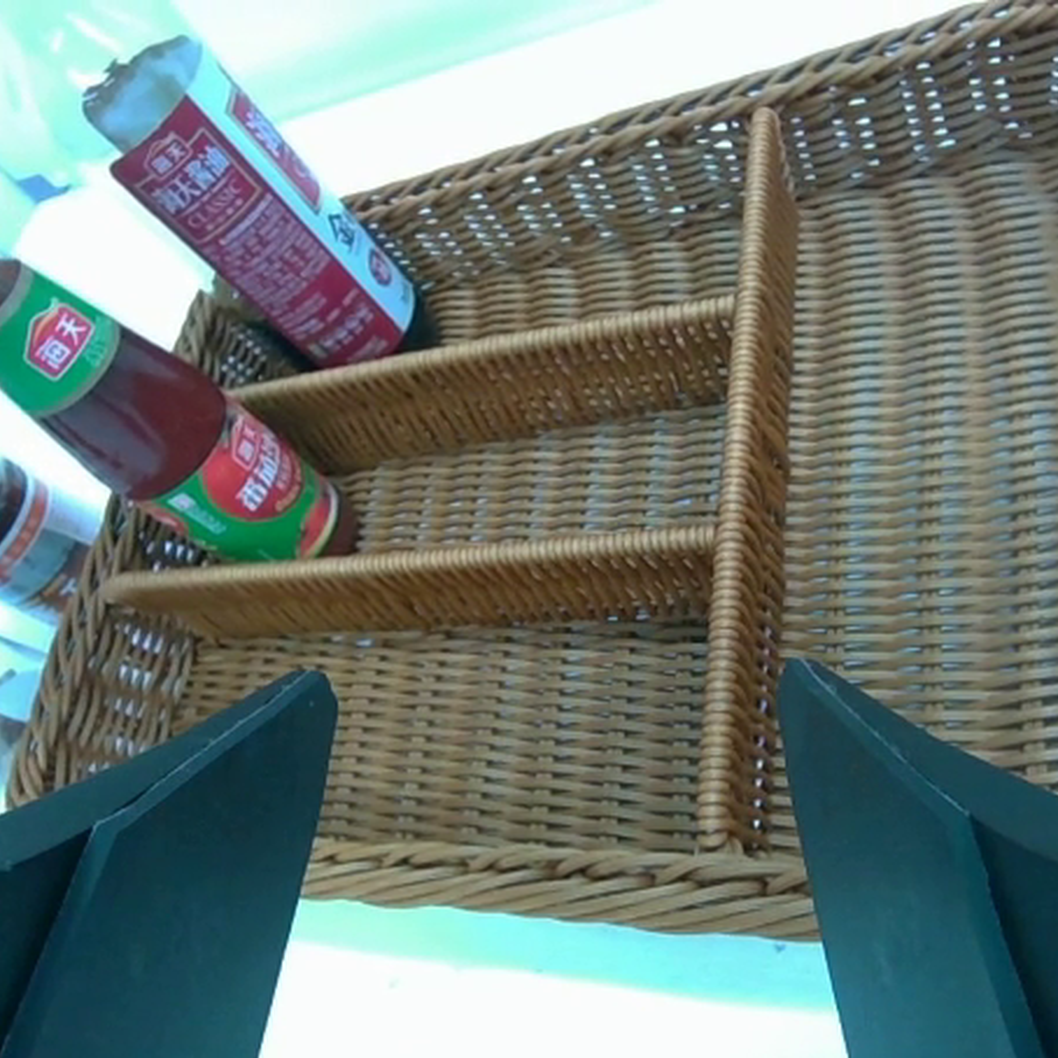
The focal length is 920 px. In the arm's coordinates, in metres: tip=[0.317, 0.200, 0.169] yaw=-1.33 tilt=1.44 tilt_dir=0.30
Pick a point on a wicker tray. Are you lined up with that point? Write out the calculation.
Wicker tray: pixel (1054, 523)
Spot straight below the gripper: (728, 828)
Gap right in the picture: about 0.093 m
Gap up in the picture: about 0.089 m
Picture right, in the arm's axes = (cos(yaw), sin(yaw)) = (cos(-1.33), sin(-1.33)) = (0.238, -0.971)
Picture up, in the arm's axes = (-sin(yaw), cos(yaw)) = (0.971, 0.238)
Move = gap right * picture right + gap up * picture up = 0.093 * (0.238, -0.971) + 0.089 * (0.971, 0.238) = (0.109, -0.069) m
New position = tip + move = (0.317, 0.200) + (0.109, -0.069) = (0.426, 0.131) m
Length of the move = sqrt(0.109^2 + (-0.069)^2) = 0.129 m
Lined up (within 0.02 m)? 0.129 >= 0.02, so no
